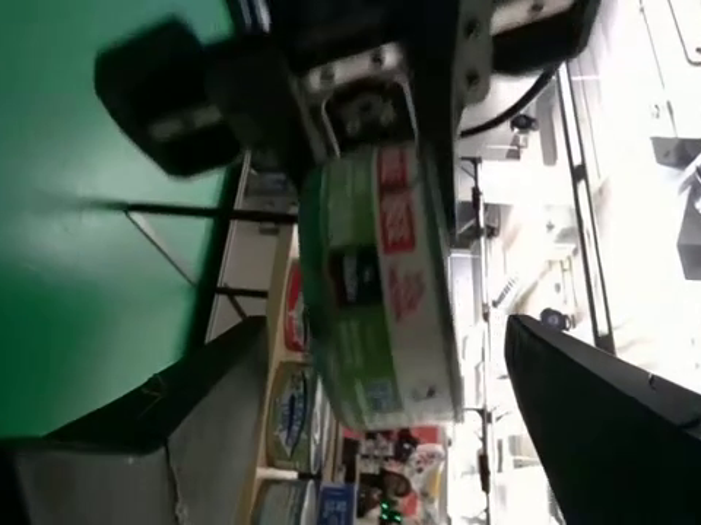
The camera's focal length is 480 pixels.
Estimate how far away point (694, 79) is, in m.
2.942
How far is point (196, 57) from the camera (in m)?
0.169
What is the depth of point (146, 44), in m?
0.166
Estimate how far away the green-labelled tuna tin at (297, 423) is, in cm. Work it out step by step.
Physical size ~ 7.6 cm
Endpoints: (294, 470), (302, 363)
Apparent size = sqrt((302 - 294)**2 + (470 - 363)**2) = 107 px
Distance = focal length * physical size / apparent size = 480 * 7.6 / 107 = 34.1 cm
